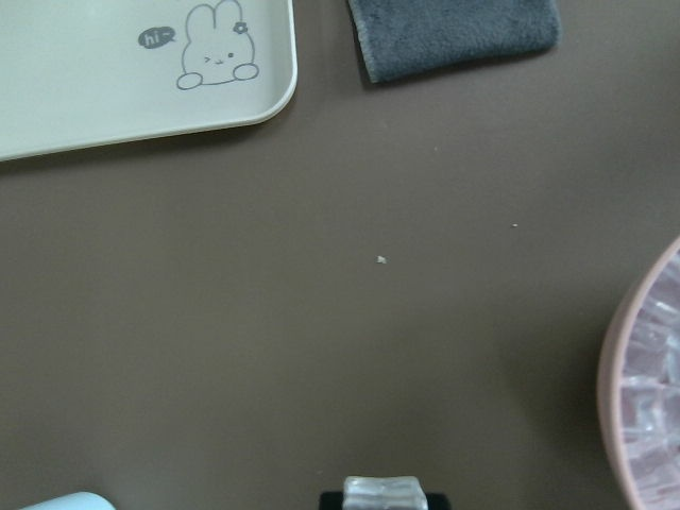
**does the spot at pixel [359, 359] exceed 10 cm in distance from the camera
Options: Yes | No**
Yes

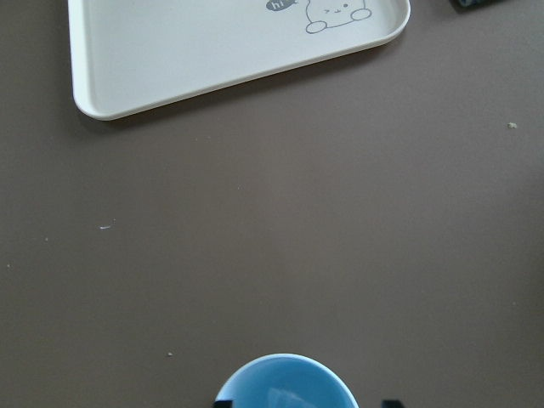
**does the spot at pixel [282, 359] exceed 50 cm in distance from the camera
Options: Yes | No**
No

